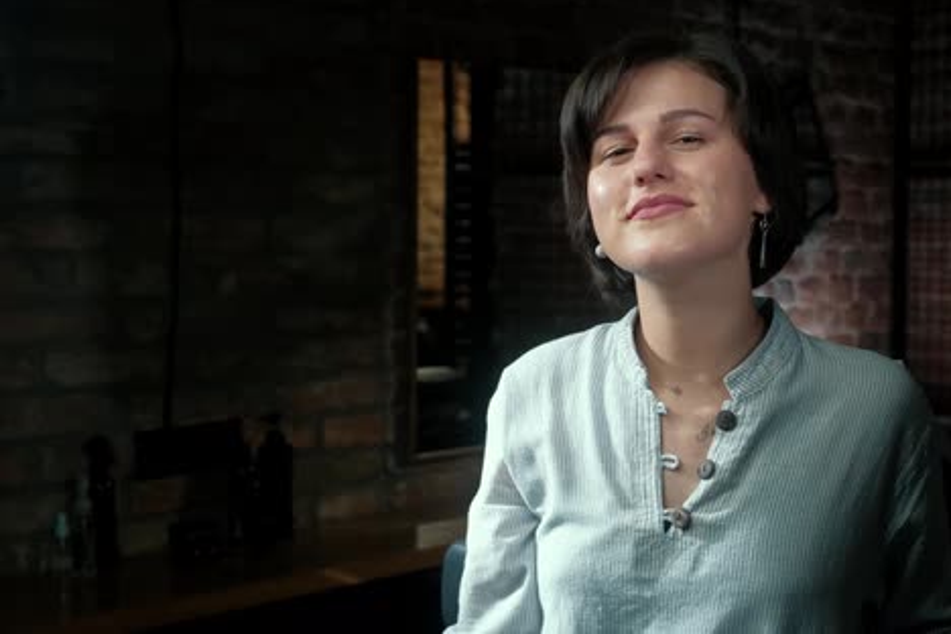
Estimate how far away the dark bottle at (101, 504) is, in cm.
251.7
